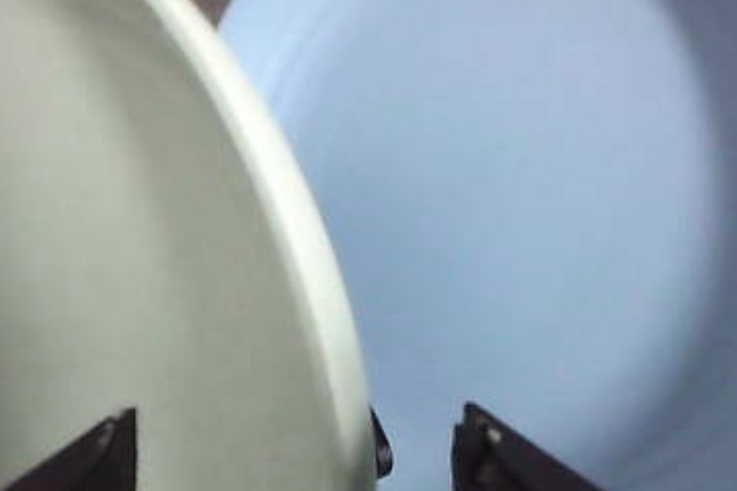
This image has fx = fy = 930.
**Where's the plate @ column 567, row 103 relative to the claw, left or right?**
right

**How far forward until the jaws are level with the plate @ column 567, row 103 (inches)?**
5.6

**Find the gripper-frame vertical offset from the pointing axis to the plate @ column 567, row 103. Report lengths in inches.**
0.7 up

